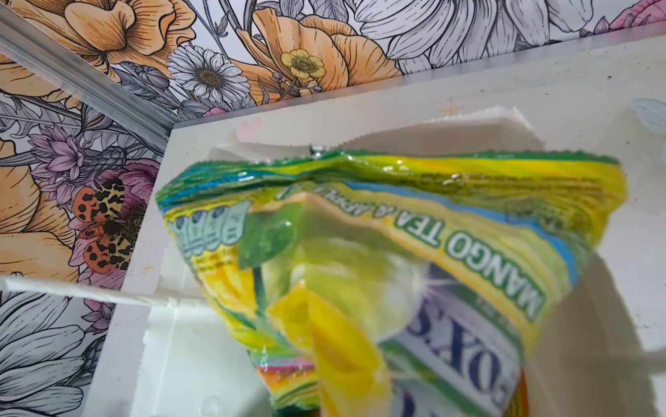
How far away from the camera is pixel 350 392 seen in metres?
0.07

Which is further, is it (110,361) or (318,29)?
(110,361)

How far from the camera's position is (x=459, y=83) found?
16.36 inches

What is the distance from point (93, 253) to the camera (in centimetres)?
61.4

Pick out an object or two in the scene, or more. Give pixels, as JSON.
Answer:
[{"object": "packet", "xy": [400, 255]}]

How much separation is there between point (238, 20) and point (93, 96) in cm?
32.2

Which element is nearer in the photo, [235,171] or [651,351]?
[235,171]

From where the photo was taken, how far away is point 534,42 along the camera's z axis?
39.6 centimetres

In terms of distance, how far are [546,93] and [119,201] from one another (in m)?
0.70

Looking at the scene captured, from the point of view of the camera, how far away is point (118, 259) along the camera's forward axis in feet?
2.12

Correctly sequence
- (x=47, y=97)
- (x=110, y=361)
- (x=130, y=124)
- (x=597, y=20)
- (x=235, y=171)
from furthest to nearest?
(x=130, y=124), (x=47, y=97), (x=110, y=361), (x=597, y=20), (x=235, y=171)

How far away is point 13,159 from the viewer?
0.54 m

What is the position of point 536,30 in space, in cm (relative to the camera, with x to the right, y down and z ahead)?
(25.3, -20.6, 38.0)

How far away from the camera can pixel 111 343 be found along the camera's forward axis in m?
0.55

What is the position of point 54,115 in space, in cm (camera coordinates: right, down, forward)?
(-42.5, -13.5, 57.9)

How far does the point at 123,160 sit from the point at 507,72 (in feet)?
2.17

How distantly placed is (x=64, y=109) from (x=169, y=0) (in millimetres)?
279

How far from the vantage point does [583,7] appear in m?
0.34
